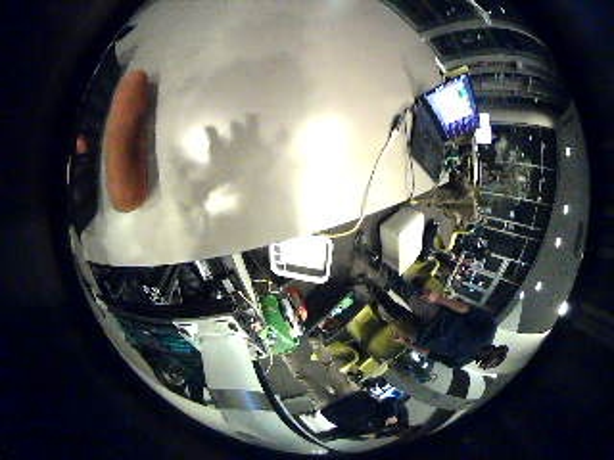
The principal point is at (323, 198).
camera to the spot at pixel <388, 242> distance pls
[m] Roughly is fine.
About 1.3 meters
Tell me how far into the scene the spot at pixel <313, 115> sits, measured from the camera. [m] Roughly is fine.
About 0.3 meters
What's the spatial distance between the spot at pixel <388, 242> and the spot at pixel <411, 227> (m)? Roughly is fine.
About 0.3 meters
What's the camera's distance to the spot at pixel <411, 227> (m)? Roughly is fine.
About 1.3 meters
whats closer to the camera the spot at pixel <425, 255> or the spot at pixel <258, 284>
The spot at pixel <258, 284>
